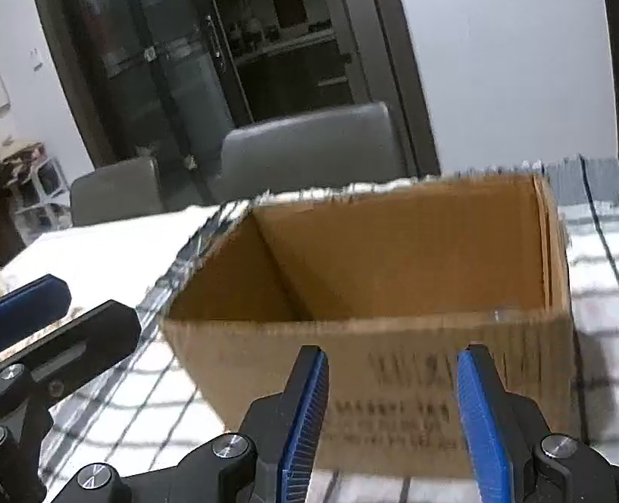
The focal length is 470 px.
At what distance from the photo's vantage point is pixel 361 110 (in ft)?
2.490

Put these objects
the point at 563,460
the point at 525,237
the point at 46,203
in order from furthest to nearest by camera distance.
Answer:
the point at 46,203, the point at 525,237, the point at 563,460

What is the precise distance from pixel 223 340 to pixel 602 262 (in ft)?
1.195

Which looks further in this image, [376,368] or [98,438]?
[98,438]

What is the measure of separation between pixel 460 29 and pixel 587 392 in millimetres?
1202

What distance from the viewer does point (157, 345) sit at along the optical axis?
1.780 ft

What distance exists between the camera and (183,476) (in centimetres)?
7.4

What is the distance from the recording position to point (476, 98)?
1.303 m

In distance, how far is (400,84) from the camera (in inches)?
54.24

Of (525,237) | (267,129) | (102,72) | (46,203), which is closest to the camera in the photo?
(525,237)

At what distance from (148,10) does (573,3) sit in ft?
5.116

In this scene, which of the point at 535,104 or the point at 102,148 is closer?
the point at 535,104

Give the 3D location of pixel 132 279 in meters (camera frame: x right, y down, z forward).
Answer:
(-0.293, 0.046, 0.730)

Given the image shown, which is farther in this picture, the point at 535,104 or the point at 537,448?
the point at 535,104

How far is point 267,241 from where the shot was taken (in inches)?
15.56

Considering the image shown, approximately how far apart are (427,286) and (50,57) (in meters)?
2.161

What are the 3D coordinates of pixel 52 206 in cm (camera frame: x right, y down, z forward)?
(-129.2, -20.5, 207.1)

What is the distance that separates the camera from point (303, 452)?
3.47 inches

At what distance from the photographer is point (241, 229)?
371 millimetres

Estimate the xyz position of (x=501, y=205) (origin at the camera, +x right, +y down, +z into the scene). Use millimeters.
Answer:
(132, -32, 303)

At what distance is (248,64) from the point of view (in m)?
3.543

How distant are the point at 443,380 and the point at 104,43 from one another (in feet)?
6.949

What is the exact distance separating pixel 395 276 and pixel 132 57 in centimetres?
186.1
